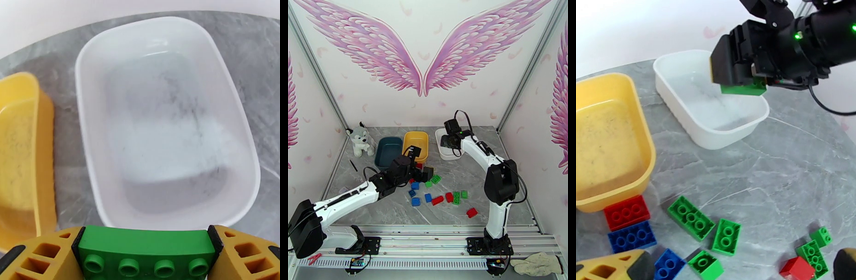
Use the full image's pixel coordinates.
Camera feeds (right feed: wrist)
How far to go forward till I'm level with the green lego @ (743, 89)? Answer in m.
Roughly 0.185m.
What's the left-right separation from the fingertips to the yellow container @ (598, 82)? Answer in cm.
27.5cm left, more or less.
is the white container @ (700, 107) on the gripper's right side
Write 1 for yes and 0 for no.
0
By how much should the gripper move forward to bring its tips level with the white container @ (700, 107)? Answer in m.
0.369m from the fingertips.
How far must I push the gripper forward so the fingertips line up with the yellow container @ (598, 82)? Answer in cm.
I'd say 28.0cm.
